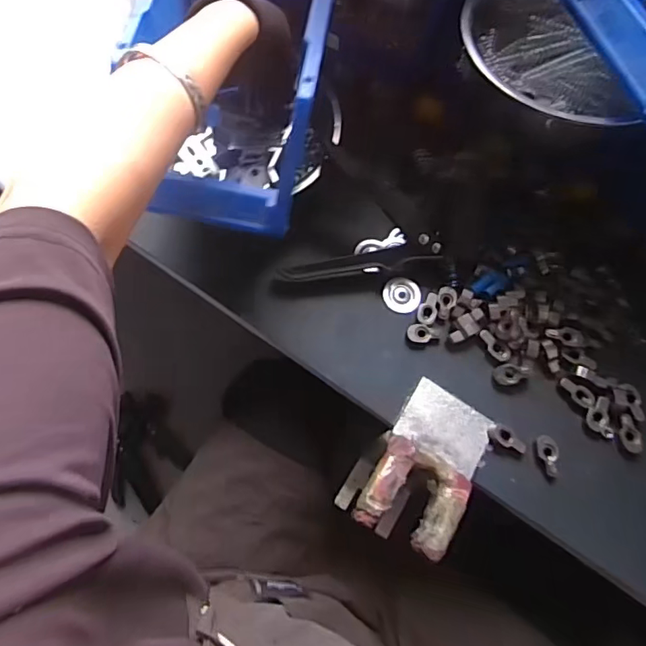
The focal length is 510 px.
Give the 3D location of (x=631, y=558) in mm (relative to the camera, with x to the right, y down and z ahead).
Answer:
(253, 192, 487)

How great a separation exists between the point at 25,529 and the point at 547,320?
469 mm

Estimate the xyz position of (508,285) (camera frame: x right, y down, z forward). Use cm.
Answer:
(17.7, -3.9, 52.2)

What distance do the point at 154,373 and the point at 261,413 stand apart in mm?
495

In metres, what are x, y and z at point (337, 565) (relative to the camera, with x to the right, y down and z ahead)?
(0.012, 0.265, 0.608)

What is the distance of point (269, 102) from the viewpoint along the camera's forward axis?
17.42 inches

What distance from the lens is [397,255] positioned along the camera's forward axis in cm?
50.9

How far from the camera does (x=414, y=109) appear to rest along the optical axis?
0.56 meters

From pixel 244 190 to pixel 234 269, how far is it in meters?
0.14

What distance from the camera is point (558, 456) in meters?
0.49

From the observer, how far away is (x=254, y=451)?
21.89 inches

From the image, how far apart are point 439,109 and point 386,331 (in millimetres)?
244

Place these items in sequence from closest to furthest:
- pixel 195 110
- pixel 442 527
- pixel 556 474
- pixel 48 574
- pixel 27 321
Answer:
pixel 48 574 → pixel 27 321 → pixel 195 110 → pixel 442 527 → pixel 556 474

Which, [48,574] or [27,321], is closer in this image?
[48,574]

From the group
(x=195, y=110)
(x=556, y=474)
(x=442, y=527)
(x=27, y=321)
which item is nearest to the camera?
(x=27, y=321)

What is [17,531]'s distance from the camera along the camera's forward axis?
6.71 inches

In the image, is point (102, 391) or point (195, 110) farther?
point (195, 110)

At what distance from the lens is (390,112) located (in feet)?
1.89

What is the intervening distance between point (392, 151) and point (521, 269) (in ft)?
0.65

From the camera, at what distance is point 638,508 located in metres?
0.50

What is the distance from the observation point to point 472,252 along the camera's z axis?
0.53m

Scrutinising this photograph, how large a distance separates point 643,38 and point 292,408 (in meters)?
0.48

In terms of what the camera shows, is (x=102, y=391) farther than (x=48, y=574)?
Yes
